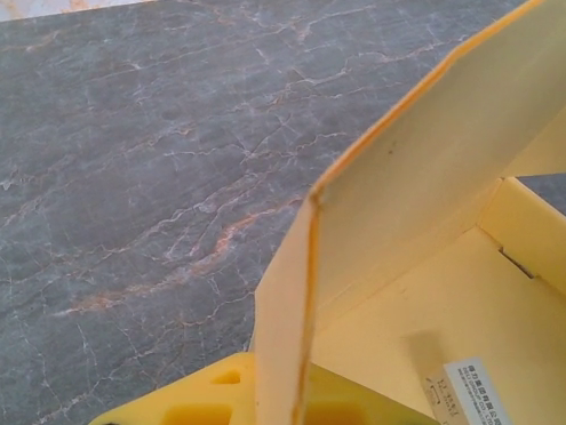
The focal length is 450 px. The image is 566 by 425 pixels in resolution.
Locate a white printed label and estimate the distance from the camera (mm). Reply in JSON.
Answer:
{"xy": [483, 417], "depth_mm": 160}

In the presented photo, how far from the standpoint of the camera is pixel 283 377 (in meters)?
0.064

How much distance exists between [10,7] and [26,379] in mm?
395

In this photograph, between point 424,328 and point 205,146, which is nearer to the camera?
point 424,328

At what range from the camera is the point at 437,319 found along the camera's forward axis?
21.0cm

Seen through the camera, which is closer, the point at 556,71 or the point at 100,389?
the point at 556,71

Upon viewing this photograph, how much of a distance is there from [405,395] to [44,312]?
18.8cm

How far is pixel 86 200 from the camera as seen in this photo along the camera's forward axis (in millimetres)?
281

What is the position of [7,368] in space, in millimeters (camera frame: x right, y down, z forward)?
(-140, 79, 220)

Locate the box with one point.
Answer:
(435,199)

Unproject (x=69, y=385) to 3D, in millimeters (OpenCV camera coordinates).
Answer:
(-104, 84, 212)

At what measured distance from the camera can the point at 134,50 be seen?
373mm

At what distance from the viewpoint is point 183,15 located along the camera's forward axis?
39.9cm

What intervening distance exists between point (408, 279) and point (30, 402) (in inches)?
7.58

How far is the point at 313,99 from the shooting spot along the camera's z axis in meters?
0.318

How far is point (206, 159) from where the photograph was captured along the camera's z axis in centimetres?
29.2

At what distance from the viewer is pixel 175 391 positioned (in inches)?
2.91

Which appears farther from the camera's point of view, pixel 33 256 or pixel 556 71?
pixel 33 256

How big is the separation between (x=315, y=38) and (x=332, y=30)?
17 millimetres
